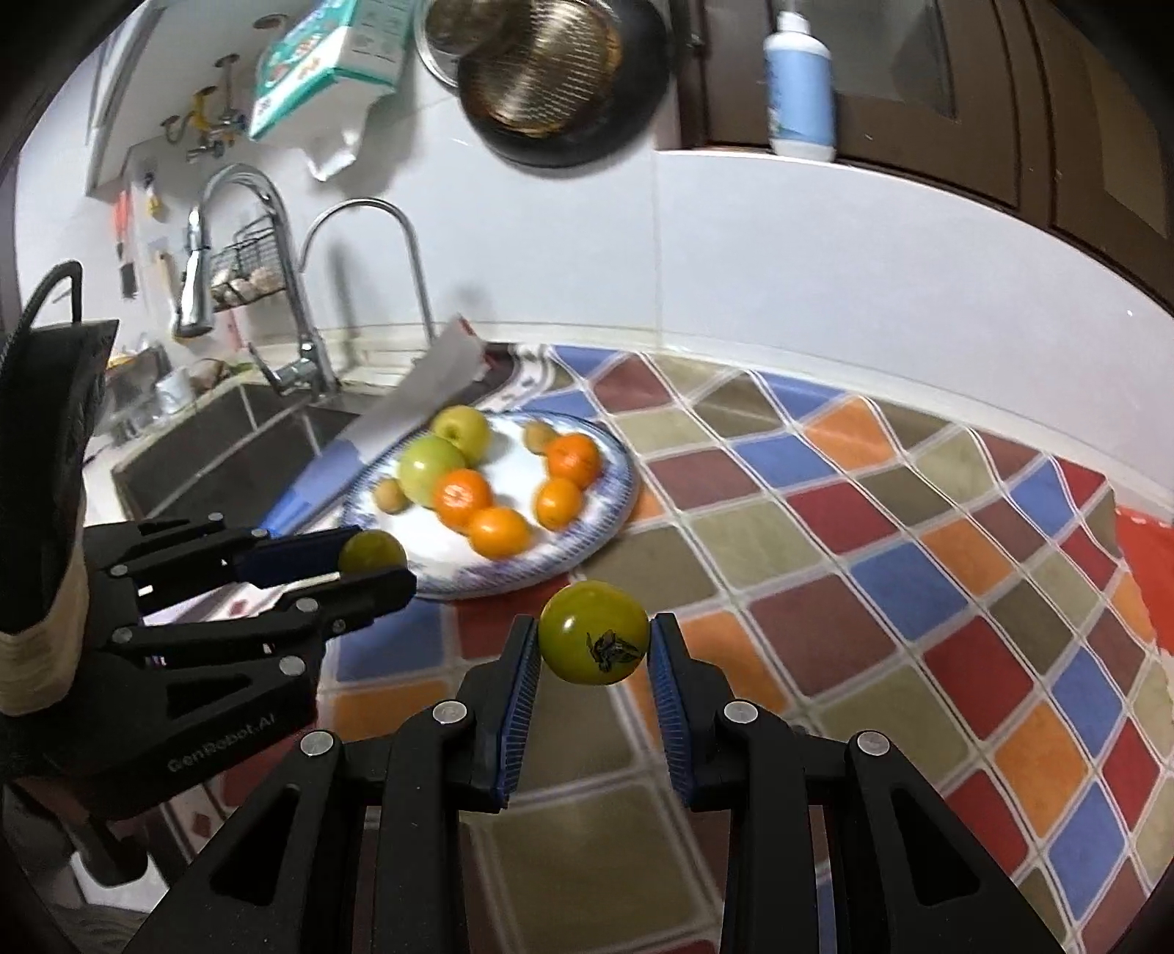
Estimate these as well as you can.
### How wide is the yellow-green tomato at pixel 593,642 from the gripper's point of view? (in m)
0.028 meters

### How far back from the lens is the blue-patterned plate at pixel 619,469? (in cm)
32.2 centimeters

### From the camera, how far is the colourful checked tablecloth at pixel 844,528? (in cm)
27.5 centimeters

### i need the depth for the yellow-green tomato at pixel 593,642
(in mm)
105 millimeters

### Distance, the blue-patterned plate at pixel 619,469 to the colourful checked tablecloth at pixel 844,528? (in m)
0.165 meters

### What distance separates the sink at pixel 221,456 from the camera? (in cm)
48.8 centimeters

